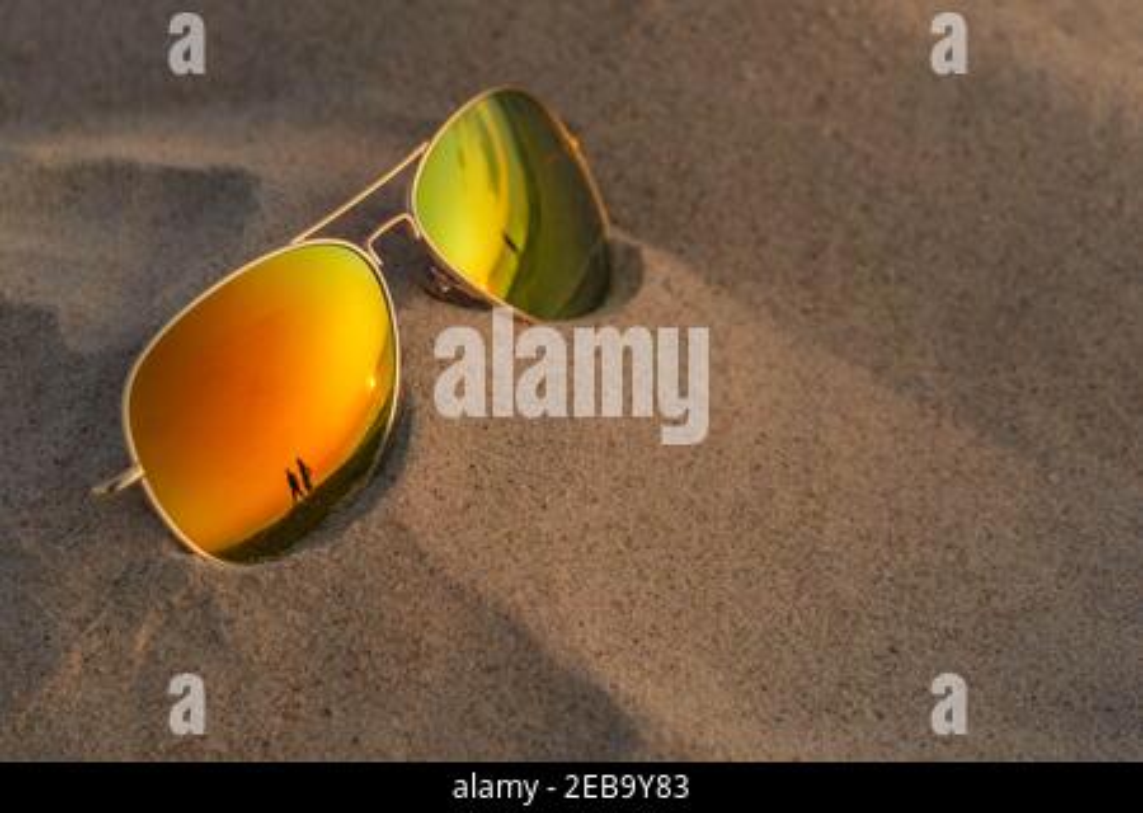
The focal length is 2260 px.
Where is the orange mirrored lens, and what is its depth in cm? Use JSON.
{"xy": [267, 400], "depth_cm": 41.0}
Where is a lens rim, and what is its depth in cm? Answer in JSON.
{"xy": [194, 306], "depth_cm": 40.5}
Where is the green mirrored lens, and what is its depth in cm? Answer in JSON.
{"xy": [514, 209], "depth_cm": 47.3}
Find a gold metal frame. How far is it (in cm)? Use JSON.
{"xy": [367, 250], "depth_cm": 44.0}
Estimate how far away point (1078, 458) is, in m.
0.455
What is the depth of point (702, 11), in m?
0.522
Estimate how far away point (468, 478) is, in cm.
41.5
